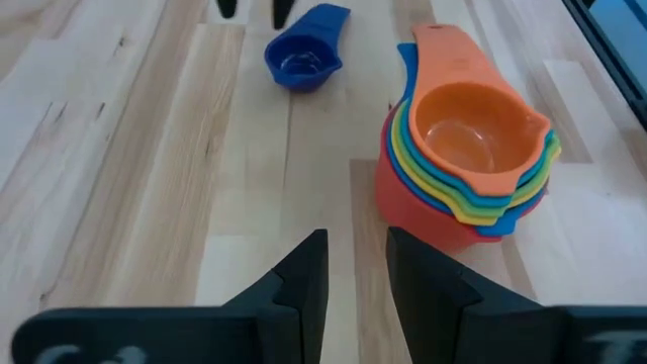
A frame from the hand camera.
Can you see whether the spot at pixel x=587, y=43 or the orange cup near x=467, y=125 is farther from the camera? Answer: the spot at pixel x=587, y=43
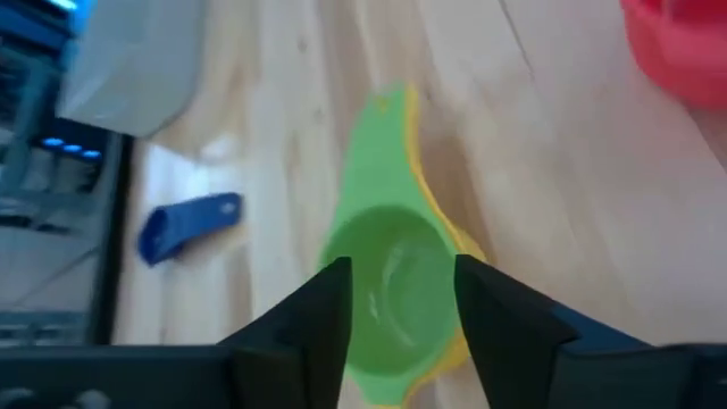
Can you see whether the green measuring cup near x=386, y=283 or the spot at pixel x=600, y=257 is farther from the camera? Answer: the green measuring cup near x=386, y=283
